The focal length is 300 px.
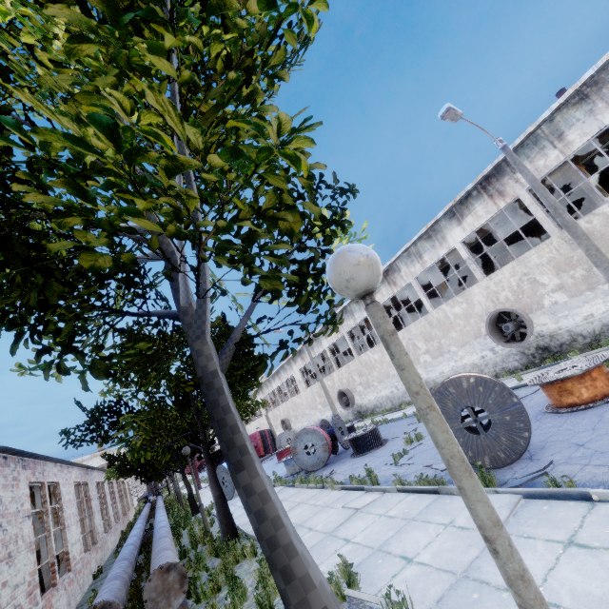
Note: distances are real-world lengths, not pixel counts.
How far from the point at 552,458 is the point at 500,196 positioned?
1416cm

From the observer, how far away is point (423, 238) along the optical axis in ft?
66.4

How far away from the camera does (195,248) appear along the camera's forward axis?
2732mm

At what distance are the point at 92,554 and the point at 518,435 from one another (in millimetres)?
19343

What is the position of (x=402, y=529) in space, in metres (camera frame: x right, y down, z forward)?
(1.93, 4.46, 6.04)

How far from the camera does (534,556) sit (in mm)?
3906

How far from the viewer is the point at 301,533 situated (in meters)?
8.20

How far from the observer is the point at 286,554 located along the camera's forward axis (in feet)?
7.97

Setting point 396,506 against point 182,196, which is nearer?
point 182,196

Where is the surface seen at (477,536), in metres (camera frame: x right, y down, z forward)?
(2.72, 3.65, 4.80)

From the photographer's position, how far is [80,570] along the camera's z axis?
486 inches

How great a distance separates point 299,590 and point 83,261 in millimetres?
3020

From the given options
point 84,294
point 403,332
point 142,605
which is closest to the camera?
point 84,294

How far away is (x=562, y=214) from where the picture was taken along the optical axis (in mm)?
10438

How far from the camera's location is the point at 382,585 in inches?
183

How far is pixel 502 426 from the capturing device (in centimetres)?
677

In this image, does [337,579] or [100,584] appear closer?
[337,579]

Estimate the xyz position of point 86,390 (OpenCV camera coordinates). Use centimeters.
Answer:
(-257, 101, 359)

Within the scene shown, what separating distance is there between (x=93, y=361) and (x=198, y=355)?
1617 mm

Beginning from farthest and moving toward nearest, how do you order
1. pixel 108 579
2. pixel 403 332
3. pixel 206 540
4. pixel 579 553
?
pixel 403 332 > pixel 206 540 > pixel 108 579 > pixel 579 553

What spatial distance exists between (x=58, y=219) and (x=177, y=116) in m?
1.15

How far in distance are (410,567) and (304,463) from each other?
1187 centimetres

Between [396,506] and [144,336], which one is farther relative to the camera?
[144,336]
